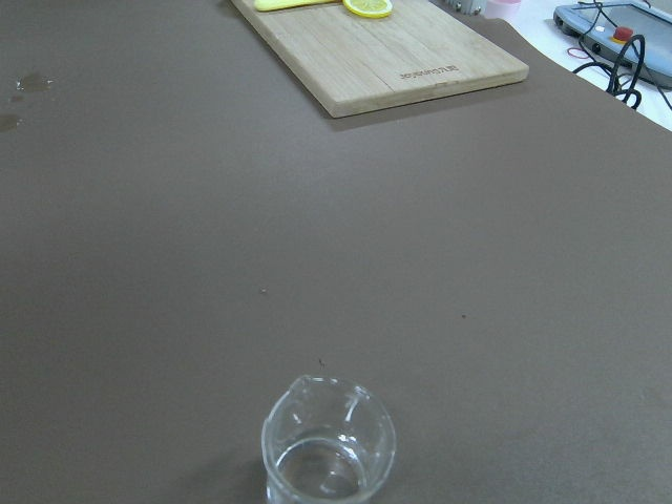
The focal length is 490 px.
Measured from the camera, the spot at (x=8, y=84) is 44.4 cm away.
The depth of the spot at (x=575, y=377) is 28.0 cm.
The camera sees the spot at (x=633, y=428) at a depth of 26.1 cm.
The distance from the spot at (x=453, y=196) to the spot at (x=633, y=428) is 19.8 cm.
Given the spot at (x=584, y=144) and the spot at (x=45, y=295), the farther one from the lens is the spot at (x=584, y=144).
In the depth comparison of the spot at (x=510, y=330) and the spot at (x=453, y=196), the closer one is the spot at (x=510, y=330).
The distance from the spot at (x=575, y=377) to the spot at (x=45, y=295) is 31.4 cm.
